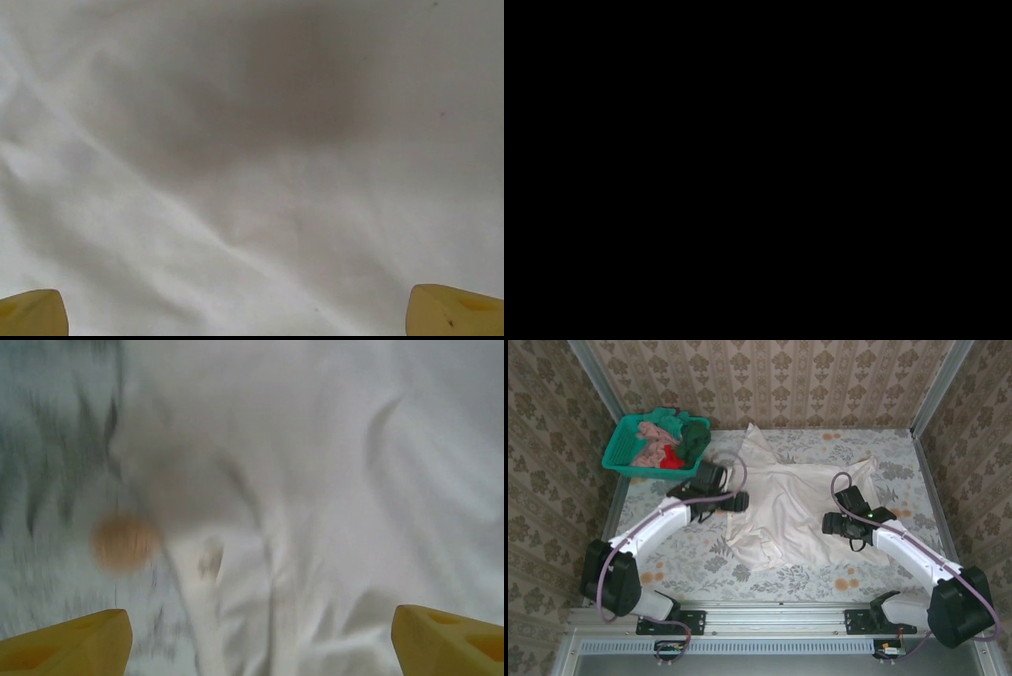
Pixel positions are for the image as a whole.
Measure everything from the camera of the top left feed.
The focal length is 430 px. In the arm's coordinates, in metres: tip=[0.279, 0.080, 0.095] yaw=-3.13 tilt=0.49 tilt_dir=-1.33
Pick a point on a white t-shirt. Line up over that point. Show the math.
White t-shirt: at (285, 86)
Where the gripper would land: (259, 237)
Offset right in the image ≈ 0.012 m
Offset up in the image ≈ 0.061 m
Image right, in the arm's axes = (cos(yaw), sin(yaw)) = (cos(-3.13), sin(-3.13)) = (-1.000, -0.012)
Image up, in the arm's axes = (-sin(yaw), cos(yaw)) = (0.012, -1.000)
Move = offset right · image right + offset up · image up = 0.012 · (-1.000, -0.012) + 0.061 · (0.012, -1.000) = (-0.011, -0.061) m
Goal = tip + move = (0.279, 0.080) + (-0.011, -0.061) = (0.268, 0.019) m
Distance to move = √((-0.011)² + (-0.061)²) = 0.062 m
Lined up before the move (within 0.02 m)? 0.062 ≥ 0.02, so no
